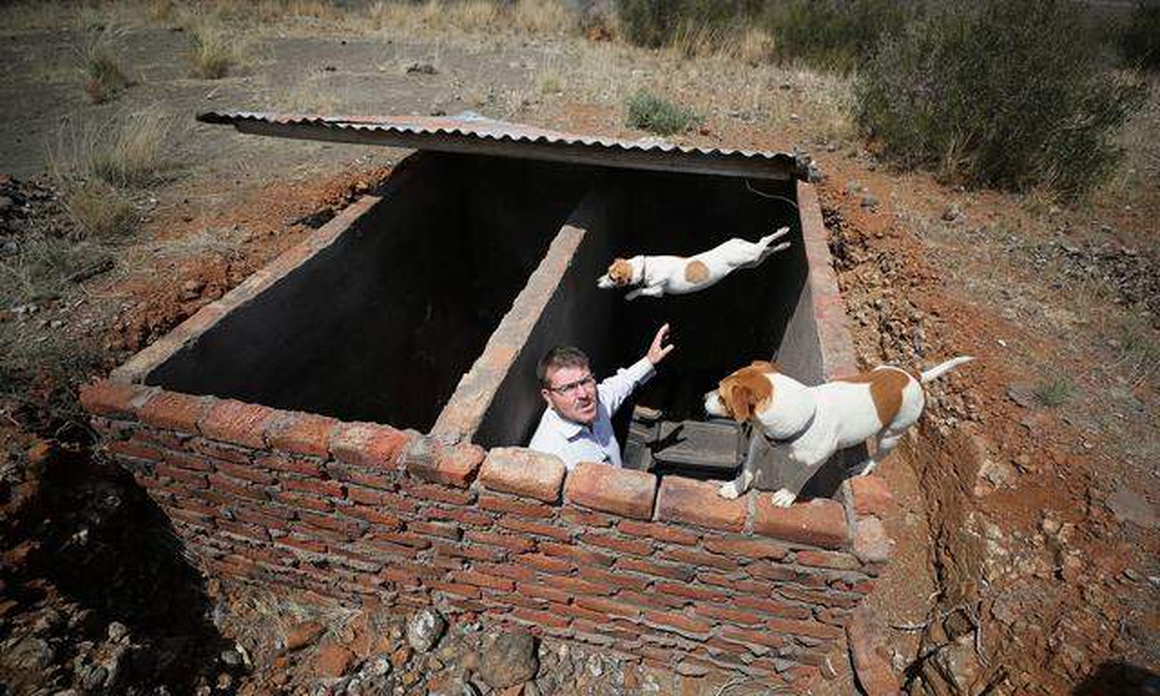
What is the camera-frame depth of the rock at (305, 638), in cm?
284.8
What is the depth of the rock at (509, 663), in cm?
271.1
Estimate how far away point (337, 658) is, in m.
2.744
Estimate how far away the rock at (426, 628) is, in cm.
278.5
